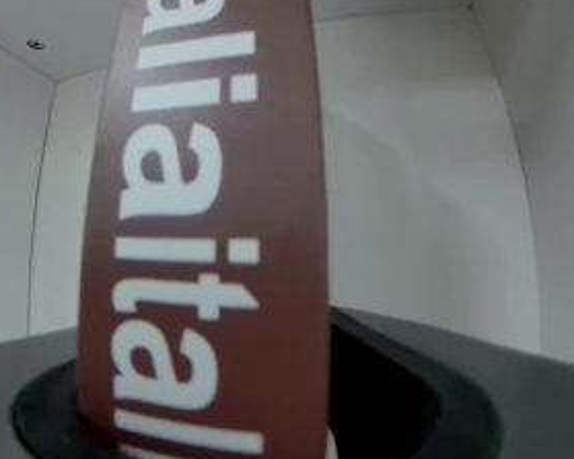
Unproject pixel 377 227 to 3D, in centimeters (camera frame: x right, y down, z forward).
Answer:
(5.3, 0.0, 18.2)

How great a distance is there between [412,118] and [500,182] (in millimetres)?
66

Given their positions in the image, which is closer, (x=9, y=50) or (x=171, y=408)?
(x=171, y=408)

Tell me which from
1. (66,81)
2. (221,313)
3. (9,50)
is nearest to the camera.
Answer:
(221,313)

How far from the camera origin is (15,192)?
7.94 inches

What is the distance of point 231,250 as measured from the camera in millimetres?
47

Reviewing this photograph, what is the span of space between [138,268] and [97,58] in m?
0.249

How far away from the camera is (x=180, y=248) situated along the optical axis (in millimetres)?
48

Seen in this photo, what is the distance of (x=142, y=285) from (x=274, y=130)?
3.3cm

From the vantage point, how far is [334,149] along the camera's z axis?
7.33 inches

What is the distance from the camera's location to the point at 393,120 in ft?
0.591

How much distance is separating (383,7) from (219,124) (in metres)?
0.192

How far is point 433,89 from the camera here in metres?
0.176

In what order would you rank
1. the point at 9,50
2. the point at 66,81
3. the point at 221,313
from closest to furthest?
the point at 221,313, the point at 9,50, the point at 66,81

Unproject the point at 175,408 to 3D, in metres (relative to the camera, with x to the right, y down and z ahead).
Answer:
(-0.017, 0.030, 0.047)

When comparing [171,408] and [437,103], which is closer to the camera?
[171,408]

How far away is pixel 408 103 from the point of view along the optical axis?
17.9 cm

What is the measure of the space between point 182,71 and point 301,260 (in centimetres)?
3.9

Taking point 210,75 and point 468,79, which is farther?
point 468,79

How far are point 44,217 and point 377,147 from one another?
273mm

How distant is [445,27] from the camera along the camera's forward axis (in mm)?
173

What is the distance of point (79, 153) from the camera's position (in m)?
0.221

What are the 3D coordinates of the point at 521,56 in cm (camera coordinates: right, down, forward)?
(14.3, -9.3, 14.5)
